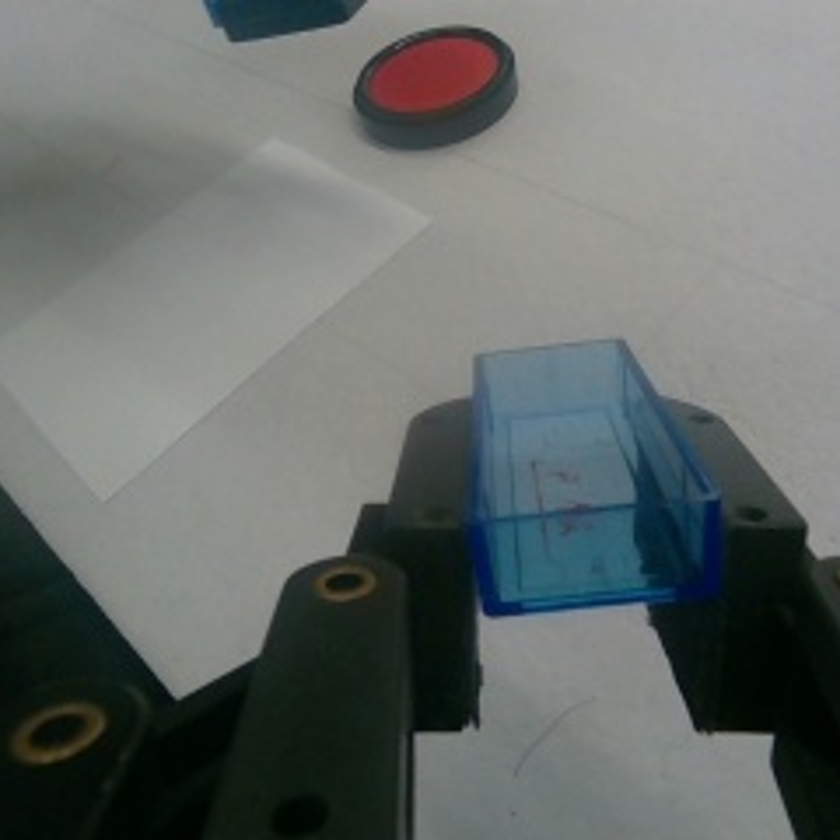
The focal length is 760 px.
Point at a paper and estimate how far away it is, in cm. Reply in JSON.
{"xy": [141, 348], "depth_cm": 27.2}
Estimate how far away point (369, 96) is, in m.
0.315
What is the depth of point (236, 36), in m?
0.250
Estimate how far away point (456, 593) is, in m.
0.078
